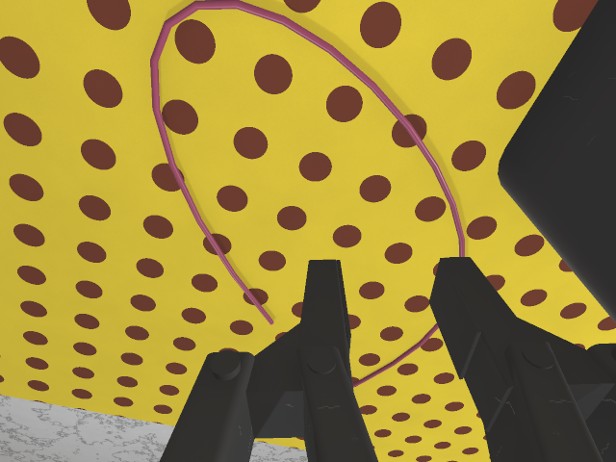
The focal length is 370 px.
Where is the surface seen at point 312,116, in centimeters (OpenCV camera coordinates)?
(0.2, -5.2, 16.9)

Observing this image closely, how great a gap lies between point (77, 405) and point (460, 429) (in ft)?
1.139

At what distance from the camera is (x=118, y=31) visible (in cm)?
14.8

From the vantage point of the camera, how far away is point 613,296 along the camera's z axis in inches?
4.51

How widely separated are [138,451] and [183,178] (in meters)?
2.094

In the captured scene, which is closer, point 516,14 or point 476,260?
point 516,14

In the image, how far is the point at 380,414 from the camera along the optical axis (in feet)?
1.085

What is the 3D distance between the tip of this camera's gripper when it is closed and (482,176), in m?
0.128

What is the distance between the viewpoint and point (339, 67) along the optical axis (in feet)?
0.513

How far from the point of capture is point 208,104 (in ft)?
0.544

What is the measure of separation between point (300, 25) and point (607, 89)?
0.373ft

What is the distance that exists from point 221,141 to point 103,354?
20.4cm

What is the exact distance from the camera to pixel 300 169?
185mm

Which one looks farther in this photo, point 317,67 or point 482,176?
point 482,176

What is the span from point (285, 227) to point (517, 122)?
0.125 metres

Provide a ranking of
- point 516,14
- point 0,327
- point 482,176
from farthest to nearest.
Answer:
point 0,327, point 482,176, point 516,14

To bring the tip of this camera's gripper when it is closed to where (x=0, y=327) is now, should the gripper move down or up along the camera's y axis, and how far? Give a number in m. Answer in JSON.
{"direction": "down", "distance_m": 0.056}

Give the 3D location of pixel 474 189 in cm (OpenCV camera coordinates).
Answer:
(8.6, -2.2, 19.2)

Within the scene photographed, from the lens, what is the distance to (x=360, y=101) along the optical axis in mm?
165

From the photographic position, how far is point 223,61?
0.155 m

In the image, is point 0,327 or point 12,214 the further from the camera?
point 0,327

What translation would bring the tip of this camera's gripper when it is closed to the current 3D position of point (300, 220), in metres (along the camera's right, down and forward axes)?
(-0.023, -0.018, 0.116)

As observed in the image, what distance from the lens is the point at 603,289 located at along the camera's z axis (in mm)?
119

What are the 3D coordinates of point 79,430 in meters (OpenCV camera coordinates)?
(-1.031, 0.901, 1.669)

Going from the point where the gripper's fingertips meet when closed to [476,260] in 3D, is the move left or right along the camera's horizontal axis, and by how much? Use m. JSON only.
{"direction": "right", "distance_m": 0.082}

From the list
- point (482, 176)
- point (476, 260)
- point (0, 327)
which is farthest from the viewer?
point (0, 327)

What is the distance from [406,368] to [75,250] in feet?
0.800
